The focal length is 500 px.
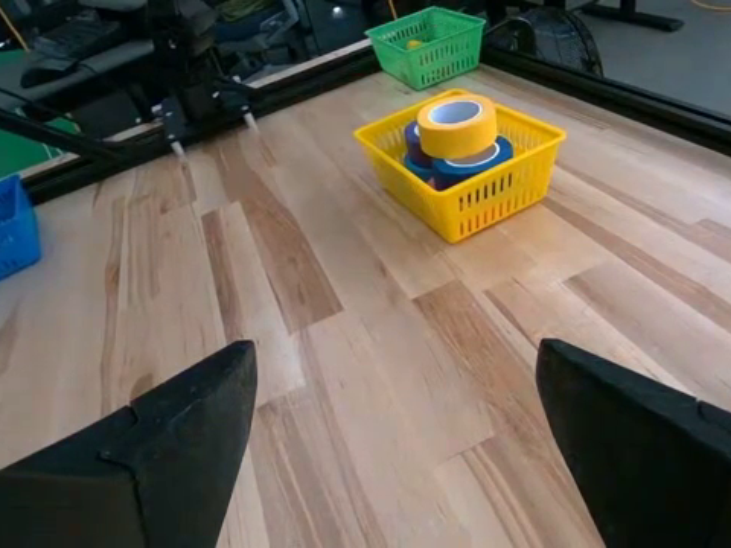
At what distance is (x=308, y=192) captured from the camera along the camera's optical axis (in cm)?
50.3

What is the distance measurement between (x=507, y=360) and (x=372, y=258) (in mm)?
145

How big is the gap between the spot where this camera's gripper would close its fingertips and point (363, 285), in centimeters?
26.3

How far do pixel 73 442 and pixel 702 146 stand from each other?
0.47m

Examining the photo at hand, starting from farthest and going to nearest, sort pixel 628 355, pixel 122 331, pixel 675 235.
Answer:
1. pixel 122 331
2. pixel 675 235
3. pixel 628 355

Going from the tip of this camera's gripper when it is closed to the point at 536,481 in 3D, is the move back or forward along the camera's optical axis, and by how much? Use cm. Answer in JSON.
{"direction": "forward", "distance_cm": 12.4}

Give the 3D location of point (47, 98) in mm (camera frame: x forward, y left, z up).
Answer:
(946, 622, 345)

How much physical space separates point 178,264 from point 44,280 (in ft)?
0.53

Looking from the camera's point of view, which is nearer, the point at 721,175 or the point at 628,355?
the point at 628,355

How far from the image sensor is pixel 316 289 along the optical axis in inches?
15.02

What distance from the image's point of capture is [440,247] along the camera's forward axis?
38.3 cm

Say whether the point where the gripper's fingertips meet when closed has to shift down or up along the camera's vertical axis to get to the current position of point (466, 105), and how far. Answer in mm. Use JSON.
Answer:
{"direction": "up", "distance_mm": 151}

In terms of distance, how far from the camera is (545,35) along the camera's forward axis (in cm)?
182.0

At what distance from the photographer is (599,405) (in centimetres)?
8.4

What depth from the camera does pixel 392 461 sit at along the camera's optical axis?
0.26m

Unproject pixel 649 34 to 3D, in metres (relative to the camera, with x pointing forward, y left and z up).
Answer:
(2.699, -1.549, 1.310)

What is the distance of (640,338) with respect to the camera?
0.28m

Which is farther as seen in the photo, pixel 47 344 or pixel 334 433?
pixel 47 344

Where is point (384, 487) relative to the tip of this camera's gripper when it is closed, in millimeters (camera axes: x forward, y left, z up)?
(139, -1, -89)

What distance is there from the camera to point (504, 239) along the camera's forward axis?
372 millimetres

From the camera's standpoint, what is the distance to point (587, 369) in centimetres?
8.9

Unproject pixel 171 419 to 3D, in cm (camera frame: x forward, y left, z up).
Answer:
(6.9, 2.7, -2.1)

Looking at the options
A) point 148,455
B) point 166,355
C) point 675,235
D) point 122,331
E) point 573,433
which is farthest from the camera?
point 122,331

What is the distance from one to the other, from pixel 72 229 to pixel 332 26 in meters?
3.18

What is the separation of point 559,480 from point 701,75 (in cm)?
264.5

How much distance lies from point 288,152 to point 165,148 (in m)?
0.21

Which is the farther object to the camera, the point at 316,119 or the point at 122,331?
the point at 316,119
